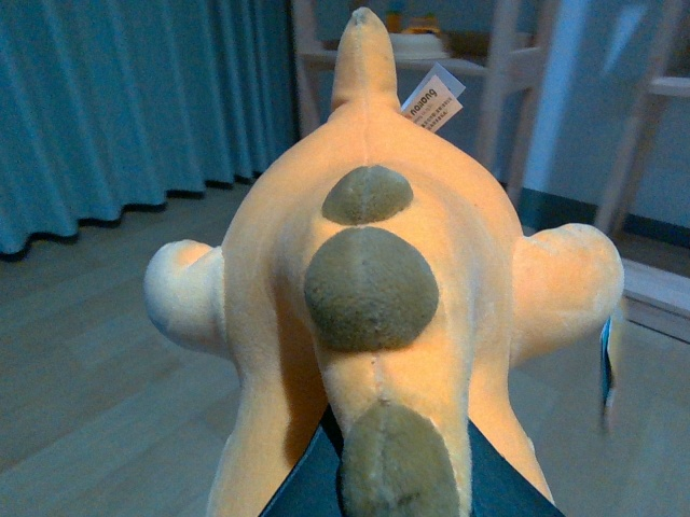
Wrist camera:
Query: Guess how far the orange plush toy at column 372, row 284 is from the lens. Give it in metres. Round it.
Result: I'd estimate 0.07 m.
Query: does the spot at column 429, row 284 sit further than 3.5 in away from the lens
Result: no
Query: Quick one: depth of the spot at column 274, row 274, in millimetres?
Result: Around 116 mm.
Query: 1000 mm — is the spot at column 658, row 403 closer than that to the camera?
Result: yes
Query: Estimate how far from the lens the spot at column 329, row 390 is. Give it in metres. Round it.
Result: It's roughly 0.07 m from the lens.
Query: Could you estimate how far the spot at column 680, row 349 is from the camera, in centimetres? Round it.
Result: 87 cm or so.
